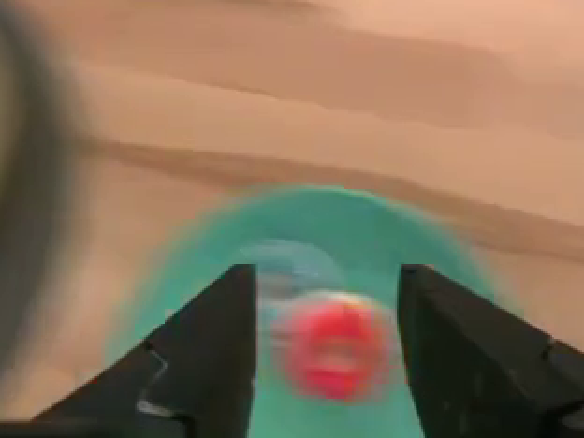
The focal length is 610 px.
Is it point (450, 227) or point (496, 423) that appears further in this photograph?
point (450, 227)

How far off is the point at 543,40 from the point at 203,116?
18.1 cm

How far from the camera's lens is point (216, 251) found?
30.7cm

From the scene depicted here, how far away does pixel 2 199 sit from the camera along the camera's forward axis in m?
0.377

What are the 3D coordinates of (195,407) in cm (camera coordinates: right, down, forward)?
(-1.0, 1.9, 6.1)

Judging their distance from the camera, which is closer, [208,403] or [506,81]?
[208,403]

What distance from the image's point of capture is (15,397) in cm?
34.9

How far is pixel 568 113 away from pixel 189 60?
0.205 m

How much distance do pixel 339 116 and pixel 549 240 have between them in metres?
0.117

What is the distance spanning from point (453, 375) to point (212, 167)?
0.856 ft

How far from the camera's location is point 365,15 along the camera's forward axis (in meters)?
0.321

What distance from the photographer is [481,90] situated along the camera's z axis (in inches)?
11.61

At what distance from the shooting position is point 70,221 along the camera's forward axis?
35.8 centimetres

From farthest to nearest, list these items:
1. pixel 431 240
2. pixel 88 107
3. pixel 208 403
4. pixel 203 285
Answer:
pixel 88 107 → pixel 203 285 → pixel 431 240 → pixel 208 403

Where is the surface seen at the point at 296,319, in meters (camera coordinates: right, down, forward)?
(0.002, 0.047, 0.291)

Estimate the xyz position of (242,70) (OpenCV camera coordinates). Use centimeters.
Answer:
(-2.8, -8.4, 33.9)

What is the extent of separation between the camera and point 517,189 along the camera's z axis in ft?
0.927

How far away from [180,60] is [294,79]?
7.4 cm

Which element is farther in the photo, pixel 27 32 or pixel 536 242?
pixel 27 32

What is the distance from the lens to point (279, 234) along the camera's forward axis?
29.6 cm

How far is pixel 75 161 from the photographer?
36.5 cm

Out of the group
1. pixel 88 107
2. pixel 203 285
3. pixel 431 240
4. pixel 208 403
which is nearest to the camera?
pixel 208 403

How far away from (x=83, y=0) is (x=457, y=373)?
14.82 inches
